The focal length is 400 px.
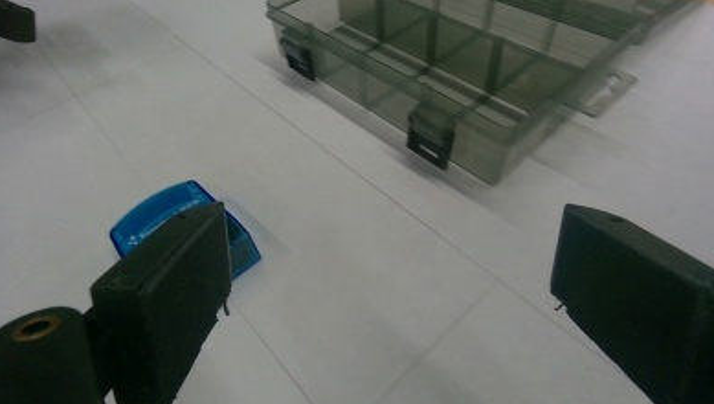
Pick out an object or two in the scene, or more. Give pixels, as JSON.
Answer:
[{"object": "blue case", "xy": [162, 213]}]

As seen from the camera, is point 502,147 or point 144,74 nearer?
point 502,147

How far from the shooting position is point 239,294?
18.3cm

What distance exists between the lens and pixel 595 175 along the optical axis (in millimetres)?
211

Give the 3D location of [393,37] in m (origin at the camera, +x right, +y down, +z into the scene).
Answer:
(0.026, -0.119, 0.288)

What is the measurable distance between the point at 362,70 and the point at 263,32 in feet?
0.478

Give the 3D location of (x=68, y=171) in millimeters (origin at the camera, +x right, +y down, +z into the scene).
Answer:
(-178, -19, 243)

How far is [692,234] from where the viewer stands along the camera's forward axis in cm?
18.5

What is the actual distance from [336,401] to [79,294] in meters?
0.134

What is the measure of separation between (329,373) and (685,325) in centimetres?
12.4

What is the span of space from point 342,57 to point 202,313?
19.2 centimetres

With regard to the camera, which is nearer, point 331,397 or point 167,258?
point 167,258

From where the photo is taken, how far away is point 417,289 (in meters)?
0.178

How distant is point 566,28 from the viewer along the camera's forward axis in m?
0.257

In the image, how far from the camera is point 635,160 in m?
0.215

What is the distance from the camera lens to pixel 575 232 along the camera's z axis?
0.290 ft

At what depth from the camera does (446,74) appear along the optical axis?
267mm

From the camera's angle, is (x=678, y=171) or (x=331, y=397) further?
(x=678, y=171)
